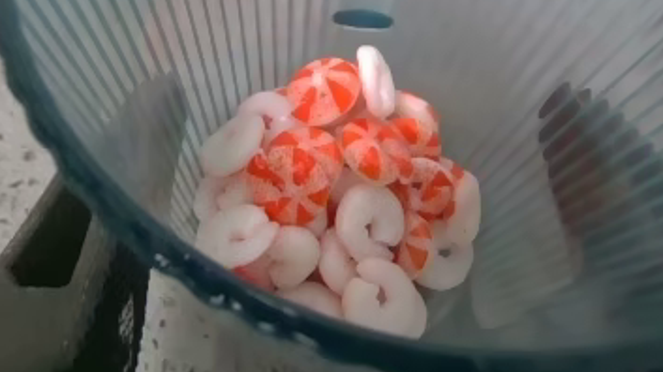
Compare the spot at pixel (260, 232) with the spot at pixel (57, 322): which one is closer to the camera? the spot at pixel (57, 322)
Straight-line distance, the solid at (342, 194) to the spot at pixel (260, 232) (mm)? approximately 18 millimeters
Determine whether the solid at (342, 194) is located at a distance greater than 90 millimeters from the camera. yes
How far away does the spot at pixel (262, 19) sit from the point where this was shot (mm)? approximately 143 millimeters
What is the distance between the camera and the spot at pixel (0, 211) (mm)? approximately 155 millimeters
